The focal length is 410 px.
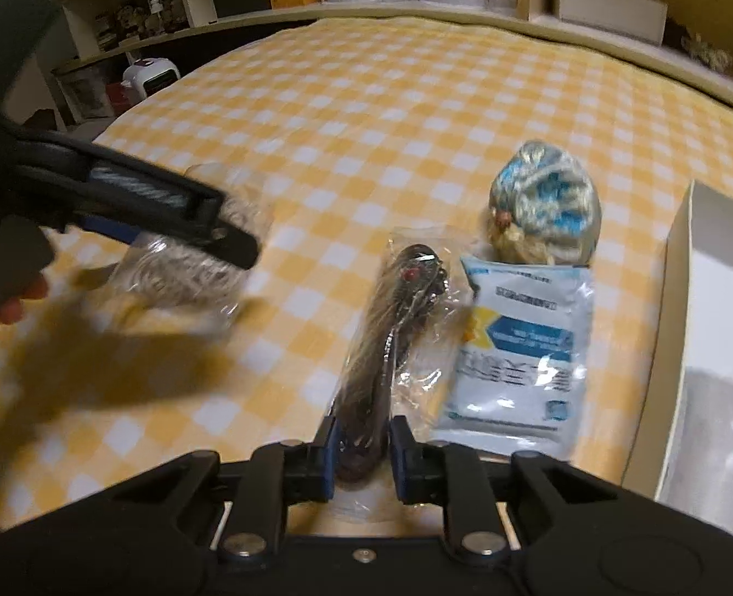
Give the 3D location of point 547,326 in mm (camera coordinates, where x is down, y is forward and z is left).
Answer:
(12, 166, -79)

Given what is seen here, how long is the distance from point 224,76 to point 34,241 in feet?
1.369

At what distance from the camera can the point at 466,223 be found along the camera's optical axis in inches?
10.00

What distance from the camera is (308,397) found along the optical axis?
0.193 meters

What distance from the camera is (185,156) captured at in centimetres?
33.4

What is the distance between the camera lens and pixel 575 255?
0.200m

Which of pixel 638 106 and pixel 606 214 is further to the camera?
pixel 638 106

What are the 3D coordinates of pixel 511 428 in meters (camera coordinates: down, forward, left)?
(0.053, 0.153, -0.059)

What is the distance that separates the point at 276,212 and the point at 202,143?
139mm

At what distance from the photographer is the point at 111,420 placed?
18.8 cm

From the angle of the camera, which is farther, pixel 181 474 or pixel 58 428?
pixel 58 428

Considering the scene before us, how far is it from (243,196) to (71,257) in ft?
0.526

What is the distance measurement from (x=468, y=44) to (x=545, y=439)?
472 mm

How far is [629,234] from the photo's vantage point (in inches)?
9.20

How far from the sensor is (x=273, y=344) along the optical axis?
214 mm

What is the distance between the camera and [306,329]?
219 mm

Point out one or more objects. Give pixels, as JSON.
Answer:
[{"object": "dark cord bag", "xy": [387, 340]}]

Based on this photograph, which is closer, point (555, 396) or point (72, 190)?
point (72, 190)
